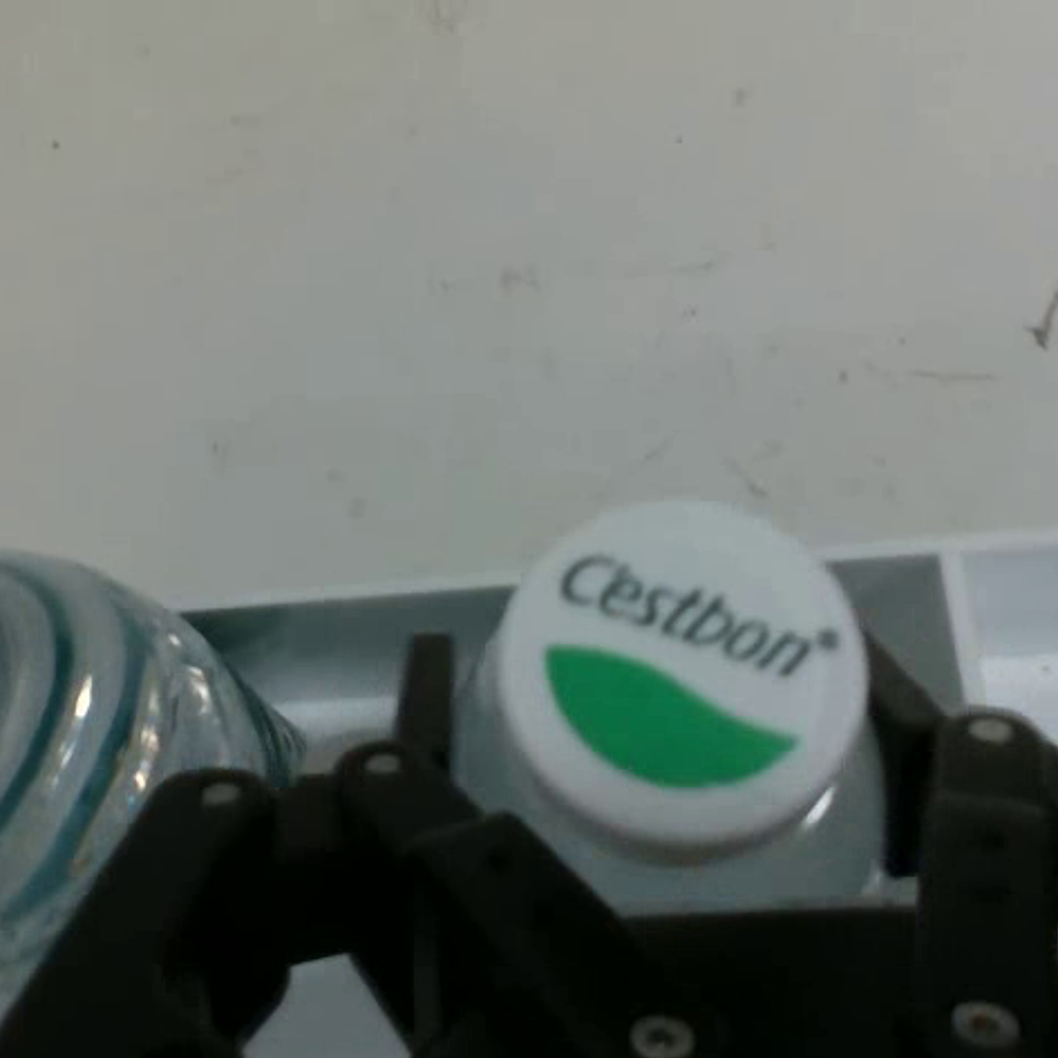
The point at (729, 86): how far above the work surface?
0.0 cm.
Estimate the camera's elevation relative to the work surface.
30.7 cm.
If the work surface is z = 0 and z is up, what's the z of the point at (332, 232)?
0.0 cm.
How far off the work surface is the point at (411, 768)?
16.6 cm.
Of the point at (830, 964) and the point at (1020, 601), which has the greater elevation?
The point at (830, 964).
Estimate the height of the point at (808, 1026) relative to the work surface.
19.3 cm.
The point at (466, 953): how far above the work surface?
19.3 cm.
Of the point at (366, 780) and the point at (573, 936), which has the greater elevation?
The point at (573, 936).
